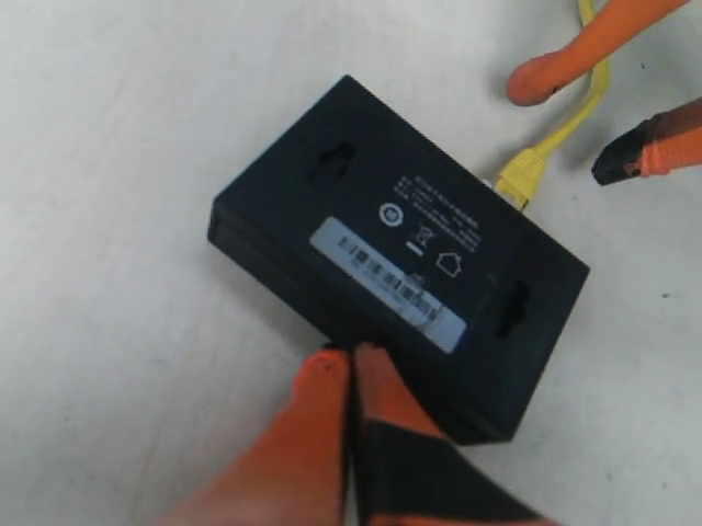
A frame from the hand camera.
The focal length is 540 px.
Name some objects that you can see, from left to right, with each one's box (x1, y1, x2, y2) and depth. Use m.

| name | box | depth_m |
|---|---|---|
| black network switch box | [208, 77, 589, 444] | 0.119 |
| yellow ethernet cable | [495, 0, 609, 210] | 0.162 |

